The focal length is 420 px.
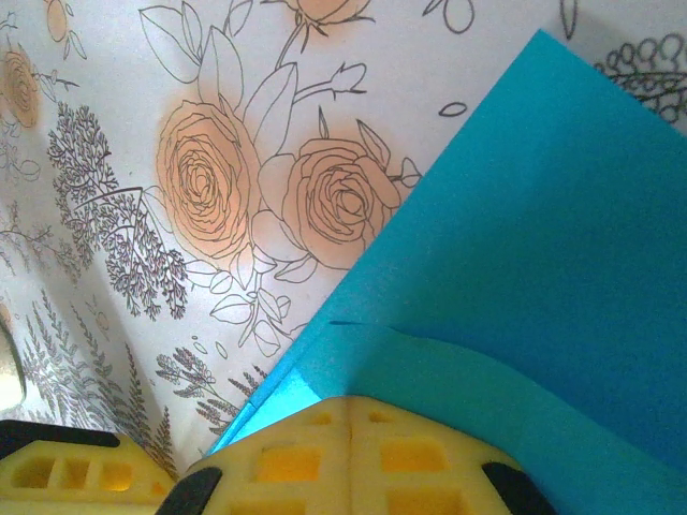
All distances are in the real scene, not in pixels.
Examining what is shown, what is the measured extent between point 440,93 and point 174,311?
10.1 cm

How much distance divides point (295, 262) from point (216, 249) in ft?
0.090

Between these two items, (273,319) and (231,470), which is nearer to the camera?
(231,470)

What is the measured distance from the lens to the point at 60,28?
126 mm

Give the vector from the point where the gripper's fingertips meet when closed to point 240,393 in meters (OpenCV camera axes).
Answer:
(-0.031, 0.003, 0.024)

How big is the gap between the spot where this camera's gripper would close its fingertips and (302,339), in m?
0.020

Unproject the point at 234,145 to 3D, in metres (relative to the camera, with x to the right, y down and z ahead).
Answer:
(-0.025, -0.025, 0.095)

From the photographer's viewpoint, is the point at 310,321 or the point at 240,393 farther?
the point at 240,393

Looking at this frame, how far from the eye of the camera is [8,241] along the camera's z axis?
20.3cm

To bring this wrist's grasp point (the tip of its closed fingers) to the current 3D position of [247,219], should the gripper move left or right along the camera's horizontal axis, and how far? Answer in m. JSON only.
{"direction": "left", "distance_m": 0.024}

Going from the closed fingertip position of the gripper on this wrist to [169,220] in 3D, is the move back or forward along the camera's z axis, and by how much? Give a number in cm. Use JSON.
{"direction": "forward", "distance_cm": 2.4}

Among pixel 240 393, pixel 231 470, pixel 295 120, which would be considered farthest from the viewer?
pixel 240 393

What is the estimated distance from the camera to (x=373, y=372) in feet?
0.276

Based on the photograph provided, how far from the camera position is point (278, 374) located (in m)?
0.105

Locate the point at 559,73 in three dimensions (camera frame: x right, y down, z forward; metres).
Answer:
(0.028, -0.024, 0.054)

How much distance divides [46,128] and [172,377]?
100 mm

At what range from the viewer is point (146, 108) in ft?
0.364

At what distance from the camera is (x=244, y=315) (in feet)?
0.354

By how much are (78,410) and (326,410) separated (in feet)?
0.595

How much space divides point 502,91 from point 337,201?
1.40 inches

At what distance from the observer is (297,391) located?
0.327 feet

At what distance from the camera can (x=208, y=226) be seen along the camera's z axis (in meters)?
0.108

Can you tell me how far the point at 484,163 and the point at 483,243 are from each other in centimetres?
1.2

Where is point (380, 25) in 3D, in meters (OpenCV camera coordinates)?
(0.006, -0.038, 0.068)

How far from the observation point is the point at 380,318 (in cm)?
8.0

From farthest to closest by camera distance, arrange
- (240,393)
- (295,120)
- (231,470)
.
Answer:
(240,393)
(295,120)
(231,470)

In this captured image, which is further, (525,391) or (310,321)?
(310,321)
